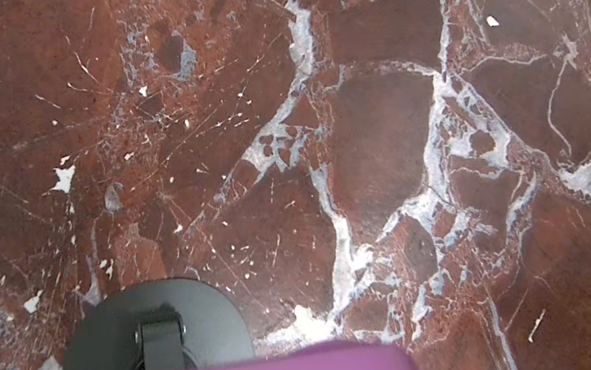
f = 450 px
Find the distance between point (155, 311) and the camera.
The camera is 19.1 cm from point (155, 311).
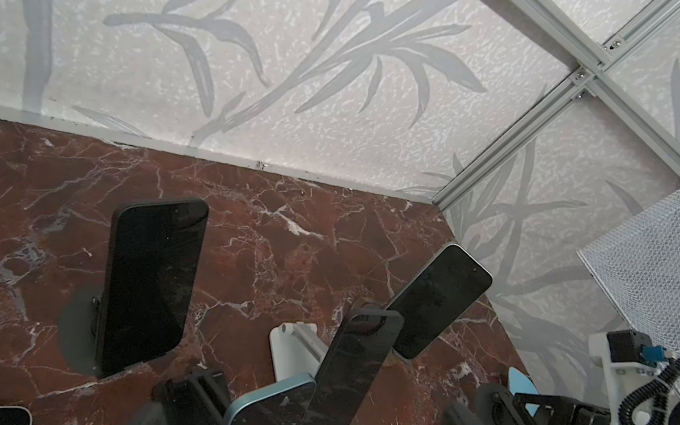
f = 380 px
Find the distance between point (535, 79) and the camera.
The camera is 74.2 cm from point (535, 79).
